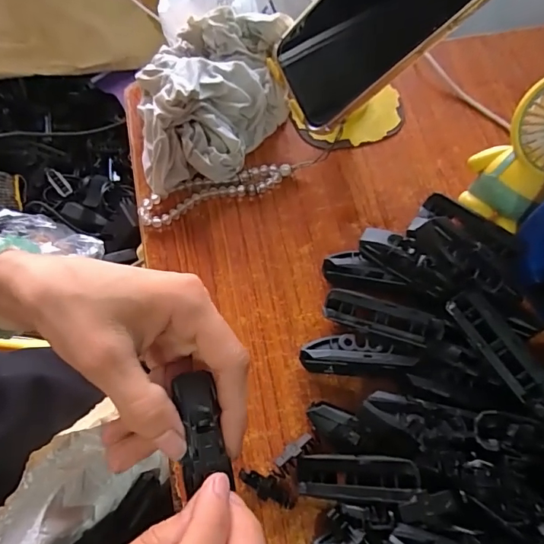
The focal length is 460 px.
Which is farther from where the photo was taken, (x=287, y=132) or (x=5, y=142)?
(x=5, y=142)

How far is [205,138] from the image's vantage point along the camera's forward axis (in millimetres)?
322

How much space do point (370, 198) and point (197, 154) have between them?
0.427 feet

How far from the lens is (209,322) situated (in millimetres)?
199

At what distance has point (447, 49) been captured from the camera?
16.15 inches

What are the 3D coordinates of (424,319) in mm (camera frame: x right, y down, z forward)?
(94, 29, 287)

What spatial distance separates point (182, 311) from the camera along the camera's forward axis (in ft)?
0.644

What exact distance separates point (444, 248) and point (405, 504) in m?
0.140

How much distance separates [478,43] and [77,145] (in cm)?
59.6

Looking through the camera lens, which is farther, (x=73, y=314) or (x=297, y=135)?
(x=297, y=135)

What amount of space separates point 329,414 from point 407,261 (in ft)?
0.344

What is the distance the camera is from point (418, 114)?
0.381 meters

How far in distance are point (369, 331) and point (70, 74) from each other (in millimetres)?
706

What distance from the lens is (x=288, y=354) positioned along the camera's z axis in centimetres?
29.7

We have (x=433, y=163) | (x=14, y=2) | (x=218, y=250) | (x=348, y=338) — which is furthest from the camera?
(x=14, y=2)

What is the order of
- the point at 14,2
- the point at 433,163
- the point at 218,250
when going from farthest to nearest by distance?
the point at 14,2, the point at 433,163, the point at 218,250

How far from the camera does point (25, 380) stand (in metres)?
0.356

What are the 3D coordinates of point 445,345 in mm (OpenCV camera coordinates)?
(106, 46, 286)

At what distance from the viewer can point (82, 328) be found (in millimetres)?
187

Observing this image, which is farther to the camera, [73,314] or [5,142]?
[5,142]

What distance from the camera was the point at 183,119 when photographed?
318 millimetres

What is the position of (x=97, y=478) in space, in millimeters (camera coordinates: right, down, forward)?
(-138, 163, 349)

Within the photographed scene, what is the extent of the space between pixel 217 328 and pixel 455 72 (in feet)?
1.080
